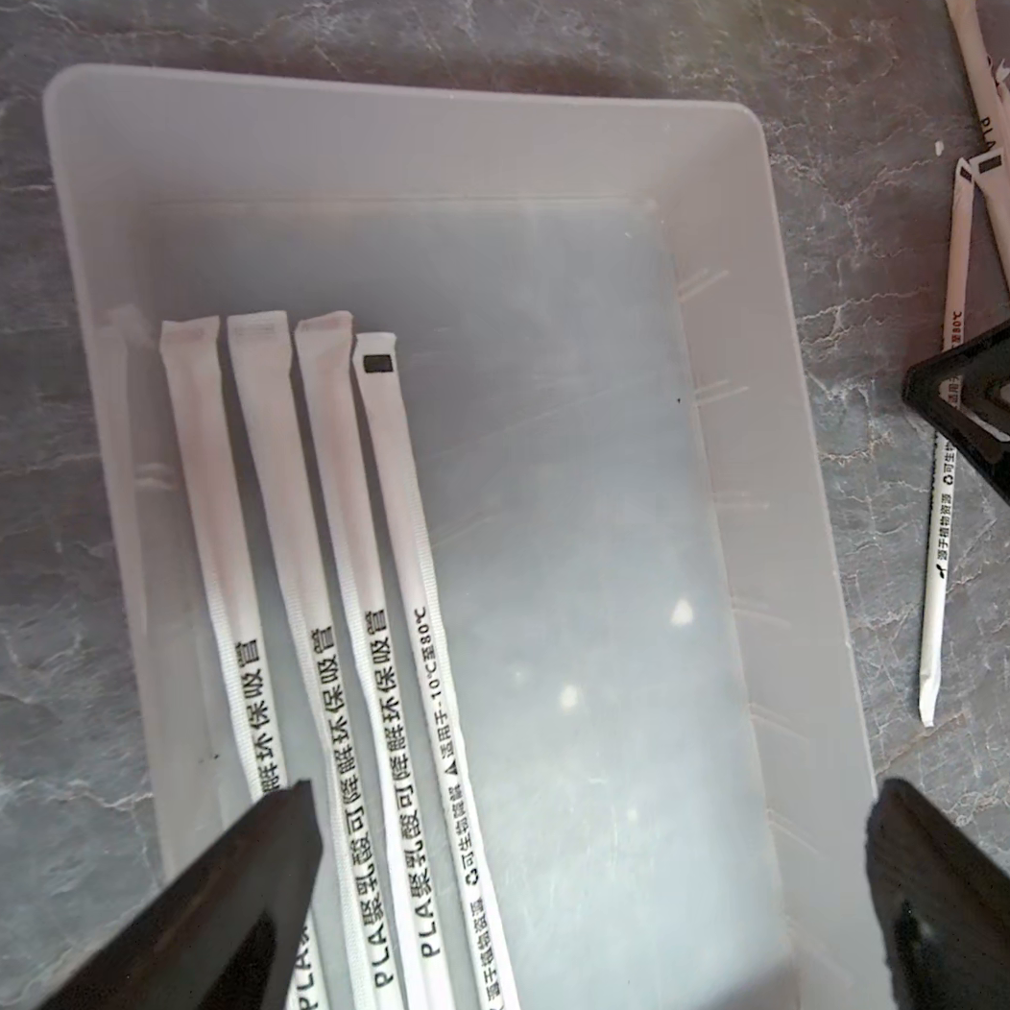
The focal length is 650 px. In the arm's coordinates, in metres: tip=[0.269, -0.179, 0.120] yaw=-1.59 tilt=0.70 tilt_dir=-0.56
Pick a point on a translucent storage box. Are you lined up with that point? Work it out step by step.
Translucent storage box: at (552, 235)
Going straight down, the gripper lands at: (447, 675)
Error right in the picture ≈ 0.034 m
Error up in the picture ≈ 0.134 m
Picture right, in the arm's axes = (cos(yaw), sin(yaw)) = (cos(-1.59), sin(-1.59)) = (-0.019, -1.000)
Picture up, in the arm's axes = (-sin(yaw), cos(yaw)) = (1.000, -0.019)
Move = error right × picture right + error up × picture up = 0.034 × (-0.019, -1.000) + 0.134 × (1.000, -0.019) = (0.133, -0.037) m
New position = tip + move = (0.269, -0.179) + (0.133, -0.037) = (0.402, -0.216) m
Length of the move = √(0.133² + (-0.037)²) = 0.138 m
Lined up (within 0.02 m)? 0.138 ≥ 0.02, so no
